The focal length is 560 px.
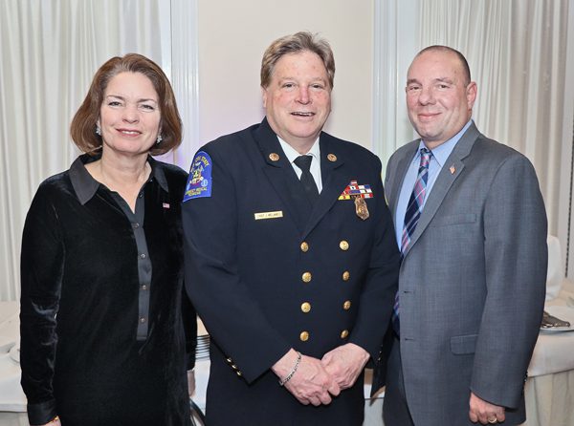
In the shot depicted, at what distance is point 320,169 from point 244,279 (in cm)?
46

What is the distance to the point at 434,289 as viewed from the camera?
1.84 meters

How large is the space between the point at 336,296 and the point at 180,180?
0.70 m

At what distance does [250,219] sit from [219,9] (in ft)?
6.52

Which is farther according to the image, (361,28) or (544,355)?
(361,28)

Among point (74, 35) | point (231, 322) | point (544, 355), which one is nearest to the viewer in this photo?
point (231, 322)

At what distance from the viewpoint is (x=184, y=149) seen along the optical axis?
338 cm

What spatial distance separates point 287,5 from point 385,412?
7.82 feet

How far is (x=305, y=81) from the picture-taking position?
180 centimetres

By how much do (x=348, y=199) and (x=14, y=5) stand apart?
8.15 feet

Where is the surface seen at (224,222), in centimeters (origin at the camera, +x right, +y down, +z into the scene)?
(-19, 3, 170)

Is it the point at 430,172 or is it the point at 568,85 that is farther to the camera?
the point at 568,85

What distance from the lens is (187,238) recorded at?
173cm

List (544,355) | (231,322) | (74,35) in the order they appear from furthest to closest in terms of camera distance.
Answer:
1. (74,35)
2. (544,355)
3. (231,322)

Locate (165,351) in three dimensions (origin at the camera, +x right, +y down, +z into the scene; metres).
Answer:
(-0.40, 0.45, 1.83)

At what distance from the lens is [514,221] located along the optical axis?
173 cm

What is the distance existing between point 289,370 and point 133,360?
50cm

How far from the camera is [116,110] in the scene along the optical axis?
179 cm

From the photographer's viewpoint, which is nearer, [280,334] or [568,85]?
[280,334]

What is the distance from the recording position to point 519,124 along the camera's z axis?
3.74m

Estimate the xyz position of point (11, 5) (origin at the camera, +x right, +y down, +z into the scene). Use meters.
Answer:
(-1.58, -1.19, 3.19)

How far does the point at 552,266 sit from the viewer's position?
3.05 metres

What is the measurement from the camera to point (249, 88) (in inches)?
133
